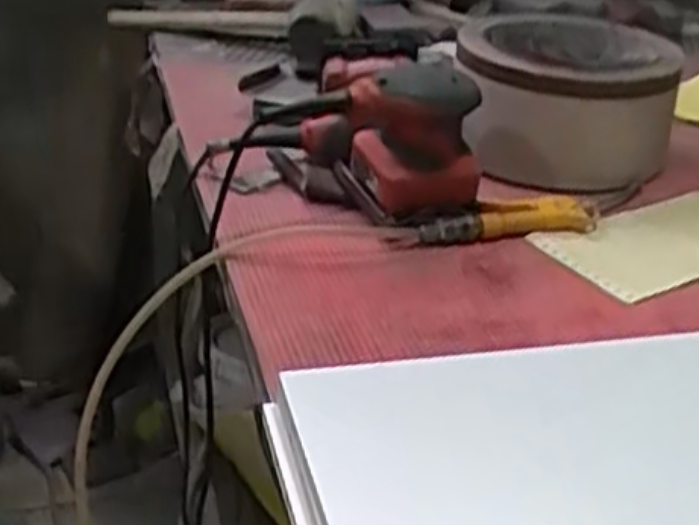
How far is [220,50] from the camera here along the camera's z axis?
1392 mm

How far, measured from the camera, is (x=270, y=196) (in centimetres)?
98.0

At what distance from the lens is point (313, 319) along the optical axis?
0.778 meters

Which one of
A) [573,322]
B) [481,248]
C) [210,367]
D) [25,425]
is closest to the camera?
[573,322]

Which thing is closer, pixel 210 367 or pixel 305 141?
pixel 305 141

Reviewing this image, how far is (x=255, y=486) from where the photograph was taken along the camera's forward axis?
1637 mm

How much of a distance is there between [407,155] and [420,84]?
0.063 m

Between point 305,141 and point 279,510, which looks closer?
point 305,141

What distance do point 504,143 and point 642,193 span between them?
15.2 cm

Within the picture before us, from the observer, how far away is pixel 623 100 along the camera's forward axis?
102.4cm

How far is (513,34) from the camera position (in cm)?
110.4

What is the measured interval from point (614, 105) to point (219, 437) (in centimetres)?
82.8

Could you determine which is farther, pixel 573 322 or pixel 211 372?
pixel 211 372

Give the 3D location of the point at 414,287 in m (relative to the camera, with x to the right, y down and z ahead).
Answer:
(0.051, 0.020, 0.806)

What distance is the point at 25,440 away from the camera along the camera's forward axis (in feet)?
5.870

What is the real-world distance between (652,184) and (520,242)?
0.248 m

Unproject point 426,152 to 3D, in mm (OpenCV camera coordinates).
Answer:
(69, -97, 907)

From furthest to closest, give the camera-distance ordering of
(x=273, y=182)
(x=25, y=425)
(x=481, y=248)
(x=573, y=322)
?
(x=25, y=425) → (x=273, y=182) → (x=481, y=248) → (x=573, y=322)

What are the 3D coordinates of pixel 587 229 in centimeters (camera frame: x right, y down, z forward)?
(21.6, -3.0, 92.8)

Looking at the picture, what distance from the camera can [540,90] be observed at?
3.249ft

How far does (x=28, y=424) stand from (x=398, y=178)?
118.5cm

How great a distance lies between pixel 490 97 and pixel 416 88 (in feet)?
0.410

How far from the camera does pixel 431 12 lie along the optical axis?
1.680m
